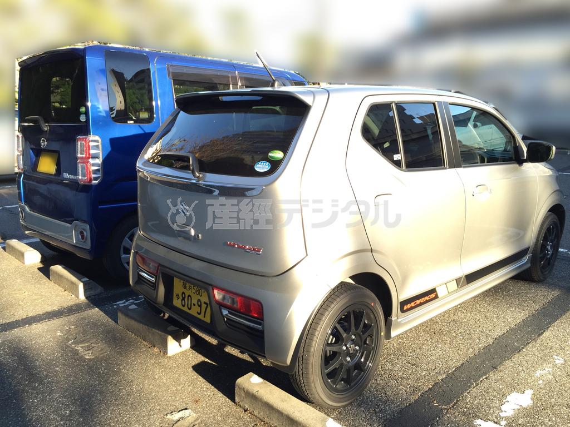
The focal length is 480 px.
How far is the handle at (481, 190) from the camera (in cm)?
284.8
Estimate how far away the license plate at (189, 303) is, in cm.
237.4
